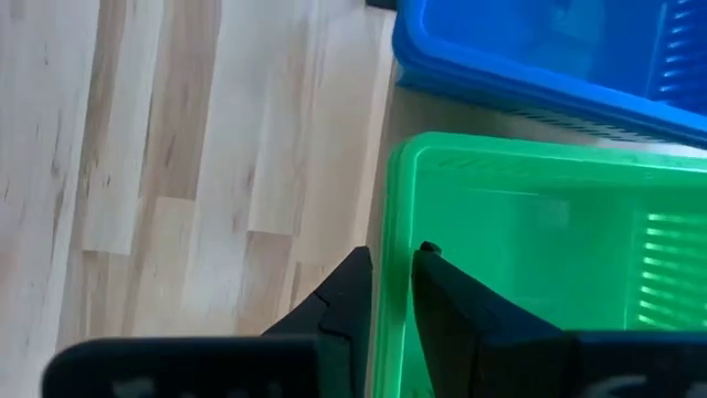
Quick sanity check: the surface at (21, 138) more than 0.18 m out from the camera?
A: No
B: Yes
B
Let me check the distance from the surface at (368, 144) to the surface at (113, 283).
A: 0.679 m
B: 0.404 m
C: 0.241 m
C
What's the camera depth reading for the surface at (327, 98)?
A: 0.311 m
B: 0.610 m
A
How far away does the surface at (34, 223) sit from the point where this was shot?
A: 0.275 m
B: 0.164 m
C: 0.098 m
D: 0.059 m
A
Give me the range from the camera to the surface at (53, 60).
A: 0.140 m
B: 0.073 m
C: 0.038 m
D: 0.271 m
D
What's the range from the camera to the surface at (113, 283)?
A: 0.288 m
B: 0.558 m
C: 0.148 m
A
Depth to the surface at (61, 270), please.
A: 0.154 m
B: 0.280 m
C: 0.509 m
D: 0.927 m
B
